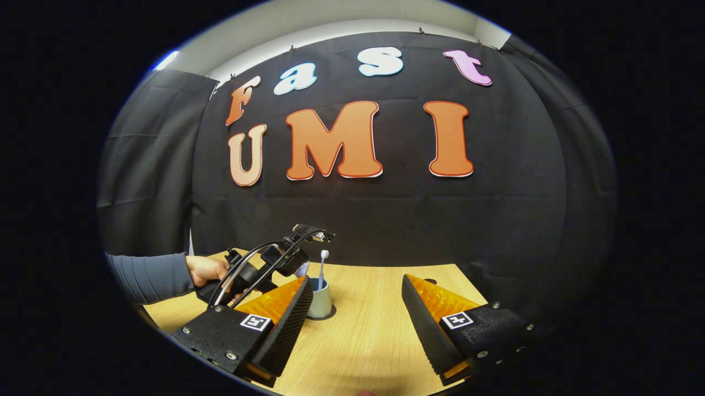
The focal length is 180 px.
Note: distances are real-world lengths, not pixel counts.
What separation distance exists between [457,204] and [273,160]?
0.70m

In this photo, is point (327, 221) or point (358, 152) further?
point (327, 221)

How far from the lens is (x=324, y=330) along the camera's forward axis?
0.900 feet

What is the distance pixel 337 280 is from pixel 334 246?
0.16m

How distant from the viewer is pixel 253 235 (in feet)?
2.46

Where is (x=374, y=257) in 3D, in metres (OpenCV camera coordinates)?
(0.072, 0.225, 0.622)

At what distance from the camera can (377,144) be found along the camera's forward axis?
1.718 feet

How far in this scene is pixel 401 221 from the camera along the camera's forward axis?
56.2cm

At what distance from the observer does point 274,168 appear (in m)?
0.65

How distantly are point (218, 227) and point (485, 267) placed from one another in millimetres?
1309

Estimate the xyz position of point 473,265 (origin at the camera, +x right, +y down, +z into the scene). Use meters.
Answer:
(0.448, 0.265, 0.514)

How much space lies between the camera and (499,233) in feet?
1.52

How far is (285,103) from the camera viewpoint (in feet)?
1.97

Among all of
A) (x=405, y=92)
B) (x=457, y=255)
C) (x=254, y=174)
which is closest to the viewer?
(x=405, y=92)

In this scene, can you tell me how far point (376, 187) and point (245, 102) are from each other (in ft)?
2.87

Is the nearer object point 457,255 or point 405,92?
point 405,92

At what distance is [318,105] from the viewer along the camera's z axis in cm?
56.1

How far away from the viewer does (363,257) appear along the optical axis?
0.63 metres

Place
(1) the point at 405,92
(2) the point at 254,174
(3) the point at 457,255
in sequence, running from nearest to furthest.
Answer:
(1) the point at 405,92 → (3) the point at 457,255 → (2) the point at 254,174

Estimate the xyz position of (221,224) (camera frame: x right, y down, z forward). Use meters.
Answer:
(-0.751, 0.133, 0.780)

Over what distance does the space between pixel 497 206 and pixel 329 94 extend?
2.493 ft

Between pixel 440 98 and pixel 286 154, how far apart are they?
2.011ft
